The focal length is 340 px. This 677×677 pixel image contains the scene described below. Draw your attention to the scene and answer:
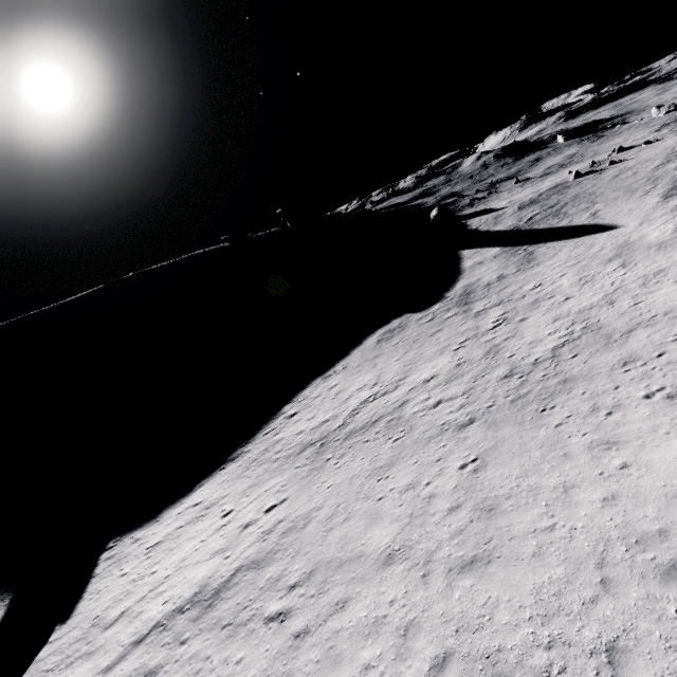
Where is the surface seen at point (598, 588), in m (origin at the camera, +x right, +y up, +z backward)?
(5.57, -5.36, -7.26)

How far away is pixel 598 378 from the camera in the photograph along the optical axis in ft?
44.2

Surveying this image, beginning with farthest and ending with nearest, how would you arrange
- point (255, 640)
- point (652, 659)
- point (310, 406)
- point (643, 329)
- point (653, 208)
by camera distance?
point (653, 208) → point (310, 406) → point (643, 329) → point (255, 640) → point (652, 659)

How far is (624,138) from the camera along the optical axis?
74375 millimetres

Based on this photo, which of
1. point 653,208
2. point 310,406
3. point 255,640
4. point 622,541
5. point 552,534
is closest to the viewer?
point 622,541

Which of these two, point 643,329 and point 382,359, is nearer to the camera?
point 643,329

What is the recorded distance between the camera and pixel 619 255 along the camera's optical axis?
24.5 metres

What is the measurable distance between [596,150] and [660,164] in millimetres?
47932

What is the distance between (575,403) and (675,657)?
8111mm

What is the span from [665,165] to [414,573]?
161 ft

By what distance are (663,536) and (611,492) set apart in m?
1.49

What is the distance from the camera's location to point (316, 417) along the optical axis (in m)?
23.5

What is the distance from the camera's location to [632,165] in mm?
42625

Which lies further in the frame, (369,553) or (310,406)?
(310,406)

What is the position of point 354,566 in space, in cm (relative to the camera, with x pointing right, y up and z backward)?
(52, -728, -1081)

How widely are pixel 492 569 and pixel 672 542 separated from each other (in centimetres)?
387

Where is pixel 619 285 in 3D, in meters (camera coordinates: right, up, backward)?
(16.88, 3.21, -20.34)

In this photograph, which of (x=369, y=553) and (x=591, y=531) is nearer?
(x=591, y=531)

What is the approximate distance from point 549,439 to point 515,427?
138cm

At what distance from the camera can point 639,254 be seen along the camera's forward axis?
23.1 metres

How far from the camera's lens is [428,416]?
54.8 feet

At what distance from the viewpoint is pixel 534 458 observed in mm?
11250

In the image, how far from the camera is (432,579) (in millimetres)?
9180
